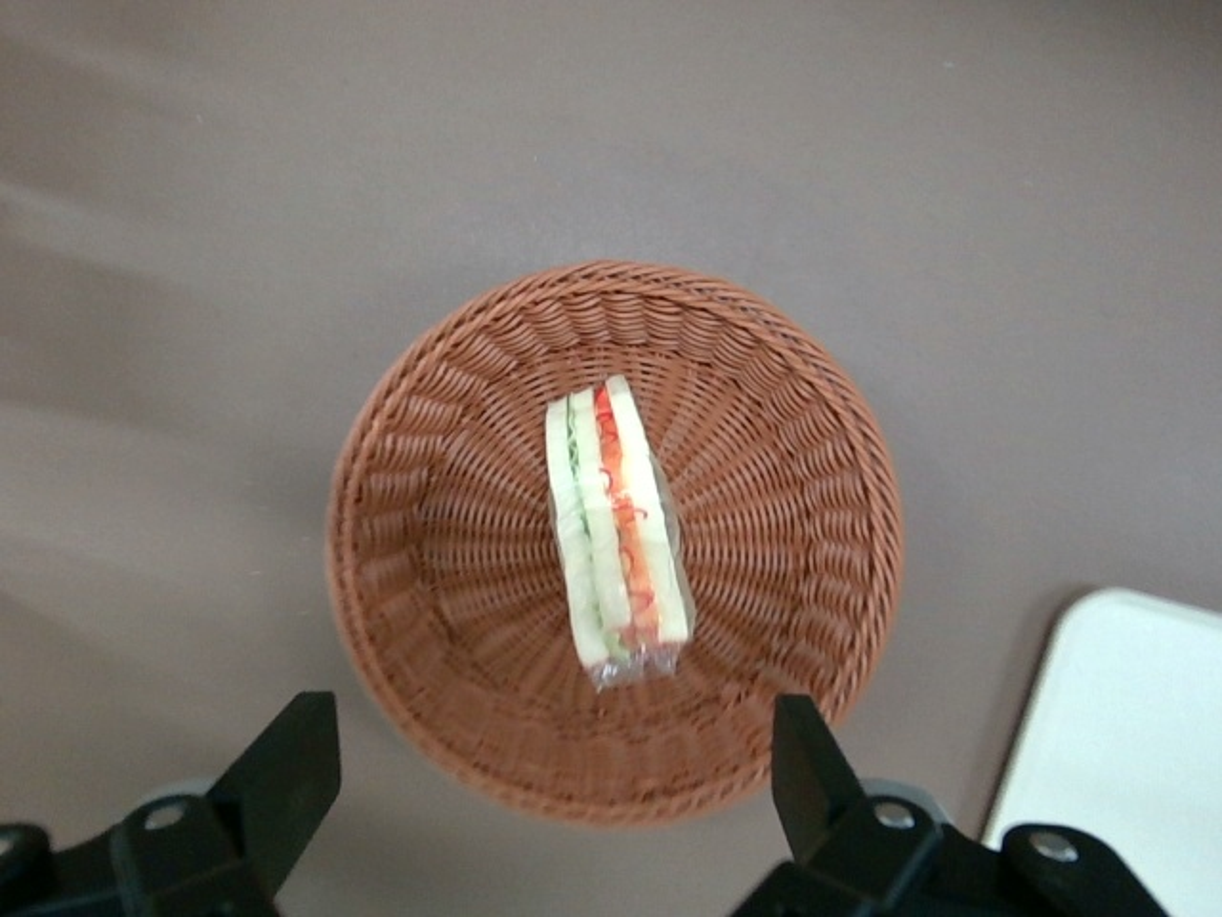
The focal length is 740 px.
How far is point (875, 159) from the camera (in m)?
0.411
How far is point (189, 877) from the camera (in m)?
0.088
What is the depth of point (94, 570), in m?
0.427
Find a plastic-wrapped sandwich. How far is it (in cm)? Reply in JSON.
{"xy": [617, 533], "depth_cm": 33.1}
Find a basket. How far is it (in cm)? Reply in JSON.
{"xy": [443, 564], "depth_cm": 42.2}
